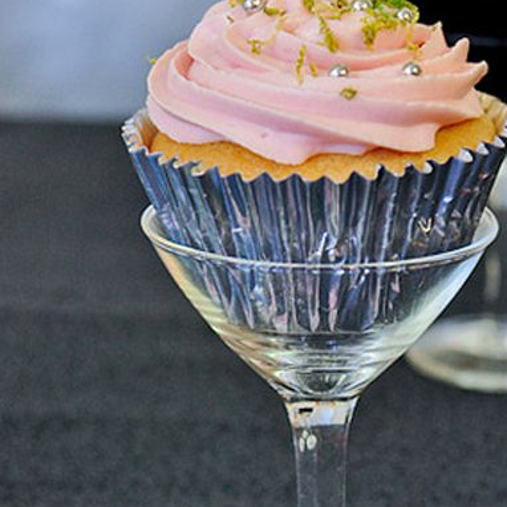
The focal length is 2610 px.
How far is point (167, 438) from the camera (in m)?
0.708
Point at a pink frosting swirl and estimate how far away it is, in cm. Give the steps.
Pixel: (312, 73)
Edge pixels: (150, 73), (485, 71)
Size in pixels = sqrt((485 - 150)^2 + (73 - 71)^2) = 335 px
Actual size: about 6.9 cm
Distance = focal length * actual size / size in pixels = 2610 * 6.9 / 335 = 53.8 cm
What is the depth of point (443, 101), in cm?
54.1
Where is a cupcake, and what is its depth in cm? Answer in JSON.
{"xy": [317, 126], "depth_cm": 52.1}
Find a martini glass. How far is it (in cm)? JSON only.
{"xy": [321, 398], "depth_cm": 55.9}
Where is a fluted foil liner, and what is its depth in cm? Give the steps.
Pixel: (319, 206)
Edge pixels: (151, 203), (483, 206)
Size in pixels = sqrt((483 - 151)^2 + (206 - 203)^2) = 332 px
Actual size: about 6.7 cm
Distance = focal length * actual size / size in pixels = 2610 * 6.7 / 332 = 52.7 cm
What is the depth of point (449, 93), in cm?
54.3
